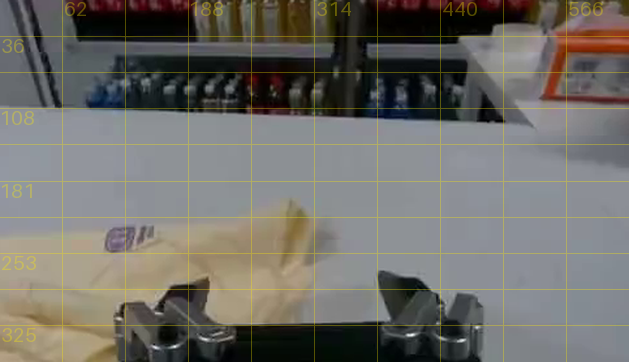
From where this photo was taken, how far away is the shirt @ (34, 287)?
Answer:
Maybe 32.0 centimetres.
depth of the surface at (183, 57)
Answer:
I'd estimate 159.2 centimetres.
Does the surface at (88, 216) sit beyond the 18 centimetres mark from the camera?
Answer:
yes
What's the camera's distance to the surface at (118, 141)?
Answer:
The surface at (118, 141) sits about 55.8 centimetres away.
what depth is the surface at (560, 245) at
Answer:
I'd estimate 38.2 centimetres.
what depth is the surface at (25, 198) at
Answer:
Its depth is about 43.3 centimetres.
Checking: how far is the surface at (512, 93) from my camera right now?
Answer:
Around 73.6 centimetres.
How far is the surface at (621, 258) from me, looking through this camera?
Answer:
Approximately 36.8 centimetres.
